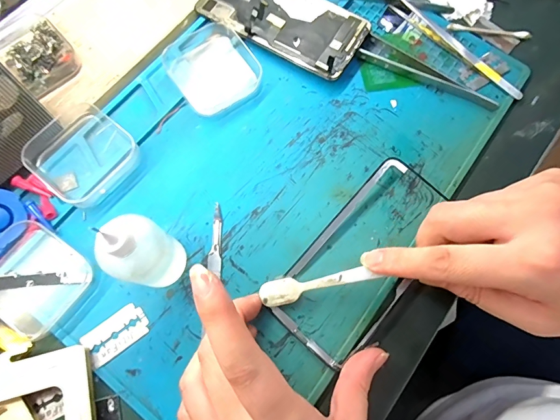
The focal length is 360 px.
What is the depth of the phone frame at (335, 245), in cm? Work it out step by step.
Edges: (432, 184), (294, 337)
Real size ≈ 14.1 cm
Size in the image = √((432 − 294)² + (337 − 184)²) = 206 px
Distance = focal length × real size ÷ size in the image = 360 × 14.1 ÷ 206 = 24.6 cm
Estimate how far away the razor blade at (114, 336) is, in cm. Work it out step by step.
Edges: (90, 352), (144, 313)
Real size ≈ 4.3 cm
Size in the image = √((144 − 90)² + (352 − 313)²) = 67 px
Distance = focal length × real size ÷ size in the image = 360 × 4.3 ÷ 67 = 23.1 cm
